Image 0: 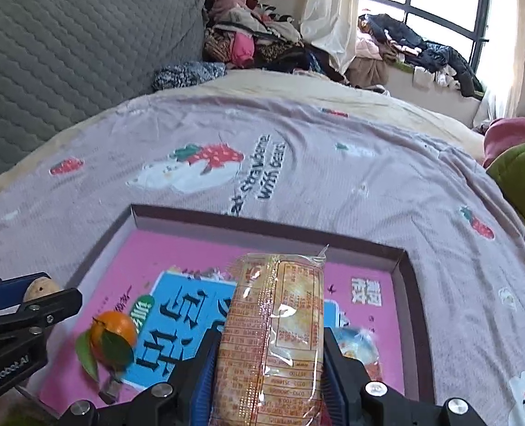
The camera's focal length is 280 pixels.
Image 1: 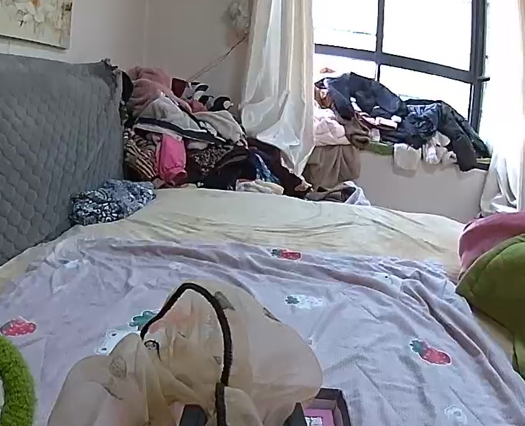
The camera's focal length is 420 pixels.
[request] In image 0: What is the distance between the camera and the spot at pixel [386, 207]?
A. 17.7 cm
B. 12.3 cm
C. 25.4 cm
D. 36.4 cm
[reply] D.
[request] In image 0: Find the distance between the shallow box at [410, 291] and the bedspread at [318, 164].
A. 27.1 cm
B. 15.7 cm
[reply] A.
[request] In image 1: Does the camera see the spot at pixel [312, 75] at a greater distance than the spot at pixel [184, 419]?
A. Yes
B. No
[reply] A.
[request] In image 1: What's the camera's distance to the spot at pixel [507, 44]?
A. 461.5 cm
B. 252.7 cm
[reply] B.
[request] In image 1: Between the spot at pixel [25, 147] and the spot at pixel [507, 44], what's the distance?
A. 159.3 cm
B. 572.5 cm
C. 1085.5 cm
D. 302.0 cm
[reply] D.
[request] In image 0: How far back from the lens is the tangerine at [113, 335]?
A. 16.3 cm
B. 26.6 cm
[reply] A.
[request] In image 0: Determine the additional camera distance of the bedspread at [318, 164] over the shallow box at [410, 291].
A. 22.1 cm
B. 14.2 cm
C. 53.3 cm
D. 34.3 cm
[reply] A.
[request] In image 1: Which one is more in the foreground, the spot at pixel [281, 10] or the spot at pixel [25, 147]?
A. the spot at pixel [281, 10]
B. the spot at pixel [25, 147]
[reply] B.
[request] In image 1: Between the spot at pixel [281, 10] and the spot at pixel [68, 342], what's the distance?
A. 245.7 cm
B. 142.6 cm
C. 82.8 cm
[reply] A.
